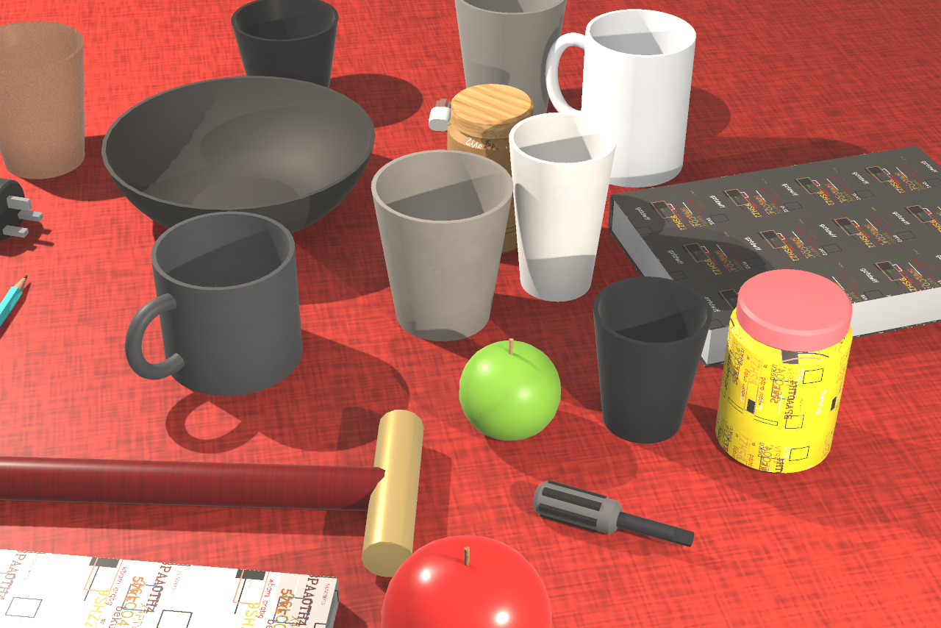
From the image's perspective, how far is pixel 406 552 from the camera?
79.9 centimetres

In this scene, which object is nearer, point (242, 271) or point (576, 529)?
point (576, 529)

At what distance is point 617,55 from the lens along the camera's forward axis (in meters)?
1.082

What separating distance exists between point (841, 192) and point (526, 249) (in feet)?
0.809

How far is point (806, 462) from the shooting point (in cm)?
87.0

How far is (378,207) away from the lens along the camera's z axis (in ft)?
3.062

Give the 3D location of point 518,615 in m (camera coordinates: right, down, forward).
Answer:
(0.023, 0.142, 0.702)

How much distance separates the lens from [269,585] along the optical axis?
779 millimetres

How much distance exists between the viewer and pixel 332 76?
4.228ft

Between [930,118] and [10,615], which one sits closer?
[10,615]

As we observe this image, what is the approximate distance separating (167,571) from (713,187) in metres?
0.502

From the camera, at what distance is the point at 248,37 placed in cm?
117.7

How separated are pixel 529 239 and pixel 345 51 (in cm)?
41.0

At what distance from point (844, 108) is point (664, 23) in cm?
20.2

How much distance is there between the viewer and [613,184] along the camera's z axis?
1.145m

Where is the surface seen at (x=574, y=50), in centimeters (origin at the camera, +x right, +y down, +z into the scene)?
(9.3, -23.5, 133.2)

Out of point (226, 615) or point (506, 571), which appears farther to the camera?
point (226, 615)
